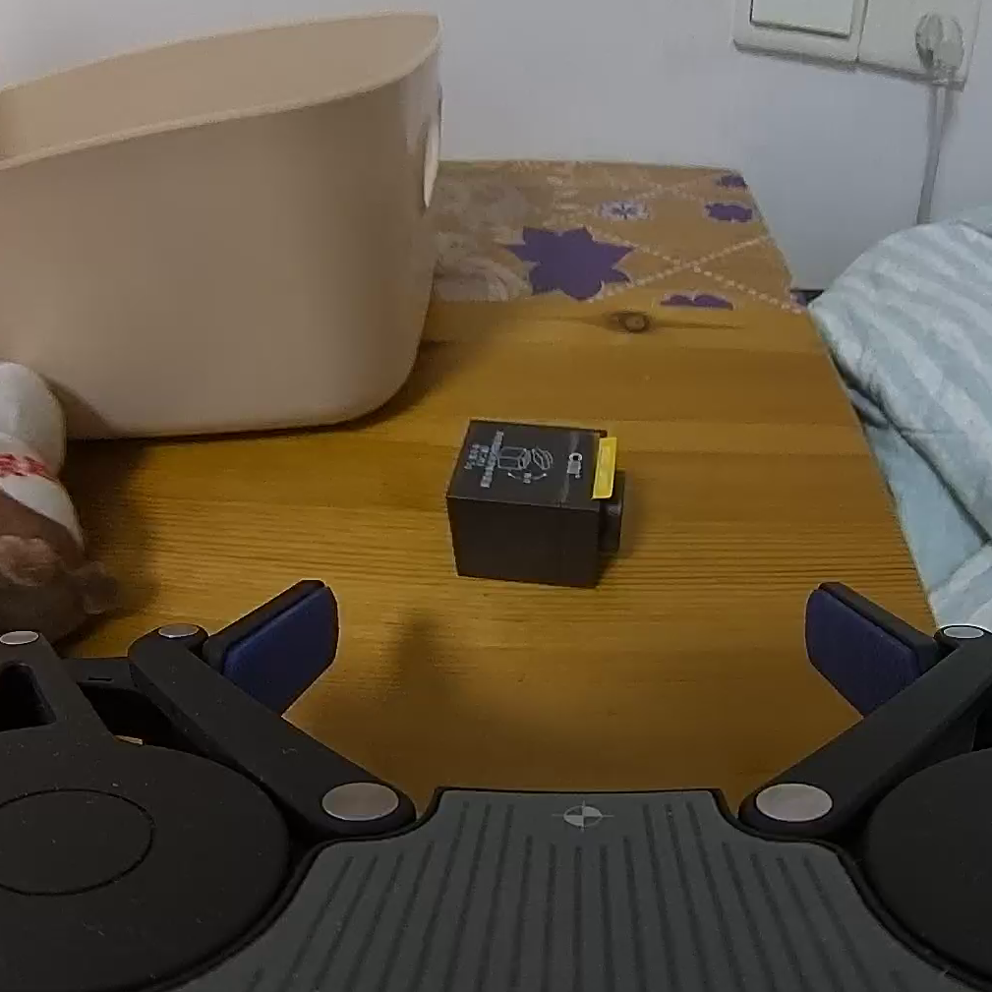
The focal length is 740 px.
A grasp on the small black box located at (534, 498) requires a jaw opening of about 5 centimetres.
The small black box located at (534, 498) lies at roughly 19 centimetres from the camera.
